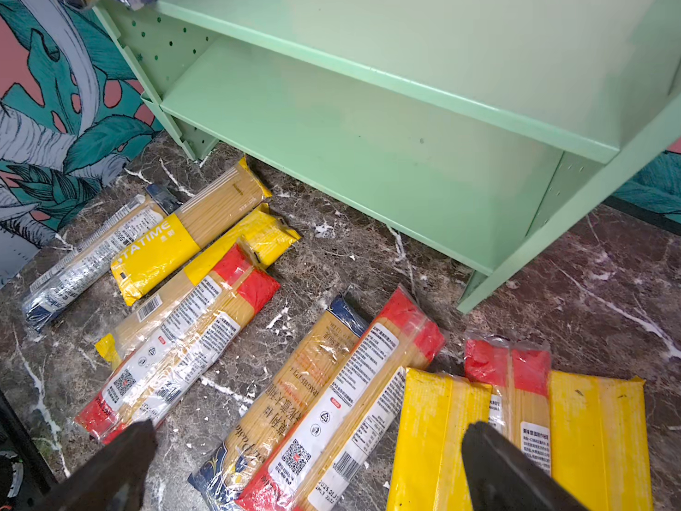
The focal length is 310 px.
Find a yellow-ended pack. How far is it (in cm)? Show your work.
Position in the image: (149, 260)
Opposite edges: (118, 284), (255, 176)
Size in pixels = sqrt((255 - 118)^2 + (284 - 176)^2) = 174 px
Actual size ≈ 25.7 cm
Distance from the camera = focal length * actual size / size in pixels = 310 * 25.7 / 174 = 45.8 cm
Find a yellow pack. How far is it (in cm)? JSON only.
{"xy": [598, 408], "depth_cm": 31.9}
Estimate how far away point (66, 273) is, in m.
0.476
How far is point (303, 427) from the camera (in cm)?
33.6
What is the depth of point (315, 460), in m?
0.325
